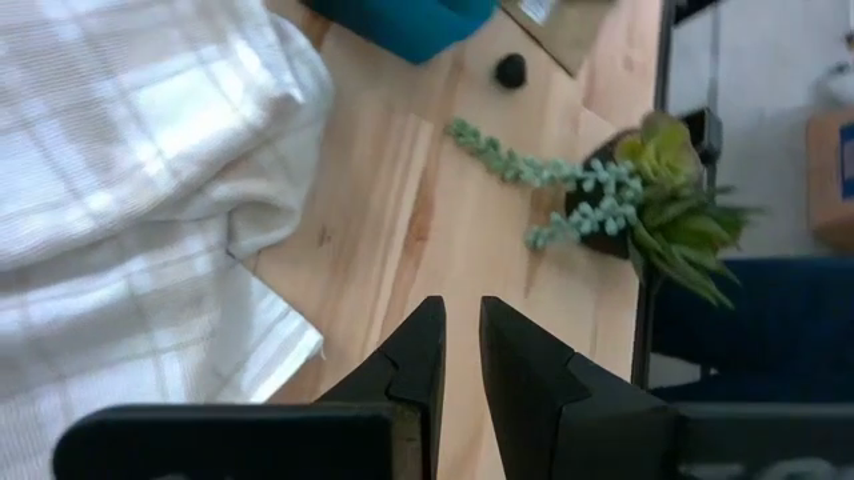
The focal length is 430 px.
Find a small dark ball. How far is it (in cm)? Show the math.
Location: (511, 75)
Edge pixels: (511, 54), (511, 88)
Span in the image = 88 − 54 = 34 px
Physical span ≈ 2.6 cm
Depth = focal length × physical span / span in the image = 430 × 2.6 / 34 = 32.9 cm
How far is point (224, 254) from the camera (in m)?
0.218
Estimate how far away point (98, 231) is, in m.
0.189
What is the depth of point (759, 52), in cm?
252.5
